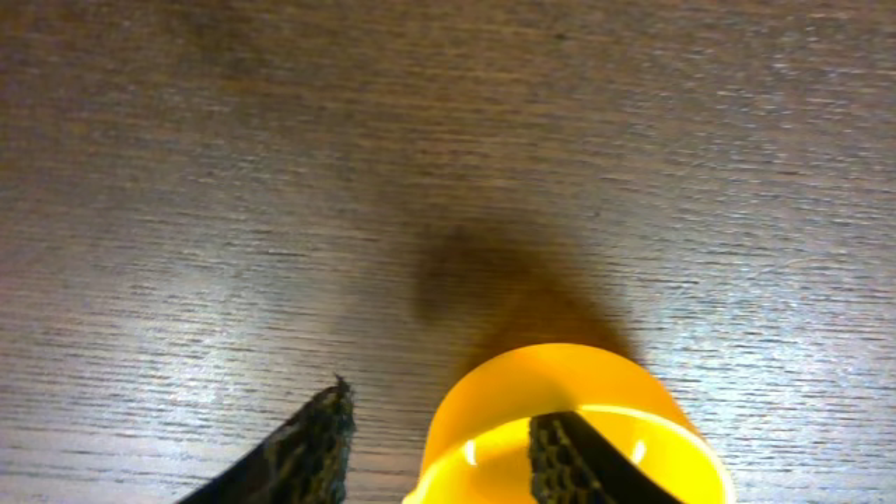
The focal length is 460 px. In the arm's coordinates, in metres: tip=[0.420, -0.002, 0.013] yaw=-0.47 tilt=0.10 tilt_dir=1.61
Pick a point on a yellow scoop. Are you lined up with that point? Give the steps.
Yellow scoop: pixel (546, 378)
Going straight down, the gripper lands at: (449, 356)
Error right in the image ≈ 0.021 m
Error up in the image ≈ 0.006 m (as if seen from straight overhead; perspective puts the point's pixel below the landing spot)
Image right, in the arm's axes = (cos(yaw), sin(yaw)) = (cos(-0.47), sin(-0.47)) = (0.892, -0.453)
Image up, in the arm's axes = (-sin(yaw), cos(yaw)) = (0.453, 0.892)
Move = error right * image right + error up * image up = 0.021 * (0.892, -0.453) + 0.006 * (0.453, 0.892) = (0.021, -0.004) m
Target = tip + move = (0.420, -0.002) + (0.021, -0.004) = (0.441, -0.006) m
Distance to move = sqrt(0.021^2 + (-0.004)^2) = 0.021 m
Lined up (within 0.02 m)? 0.021 >= 0.02, so no
